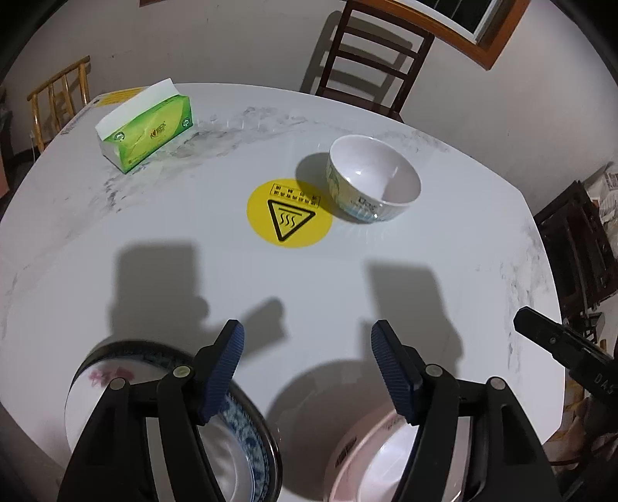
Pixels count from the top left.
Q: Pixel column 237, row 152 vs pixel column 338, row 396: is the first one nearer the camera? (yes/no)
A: No
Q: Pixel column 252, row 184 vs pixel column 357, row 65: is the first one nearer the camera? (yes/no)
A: Yes
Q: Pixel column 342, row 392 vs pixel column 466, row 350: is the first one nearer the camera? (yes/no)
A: Yes
